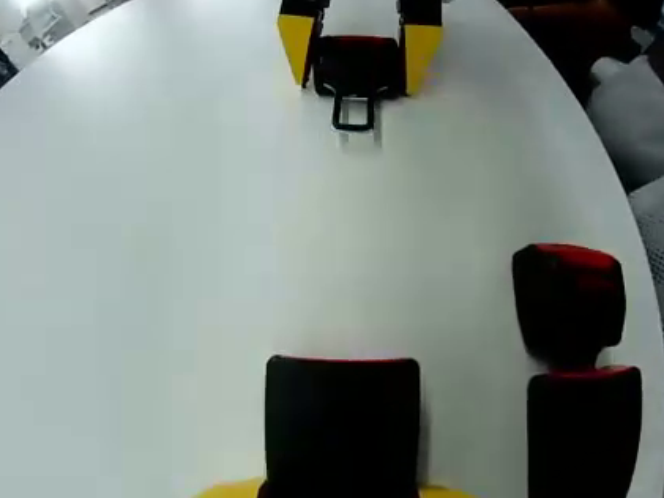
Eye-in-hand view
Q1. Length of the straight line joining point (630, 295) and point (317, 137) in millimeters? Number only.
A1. 196

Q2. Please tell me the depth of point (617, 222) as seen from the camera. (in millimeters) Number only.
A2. 151

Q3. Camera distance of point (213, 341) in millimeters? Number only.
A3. 134

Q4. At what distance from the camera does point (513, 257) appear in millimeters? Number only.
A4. 136

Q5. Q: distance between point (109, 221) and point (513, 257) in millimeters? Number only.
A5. 213

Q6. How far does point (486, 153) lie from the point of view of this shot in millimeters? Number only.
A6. 169

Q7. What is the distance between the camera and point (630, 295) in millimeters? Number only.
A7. 133

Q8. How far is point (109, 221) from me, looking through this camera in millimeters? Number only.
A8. 165

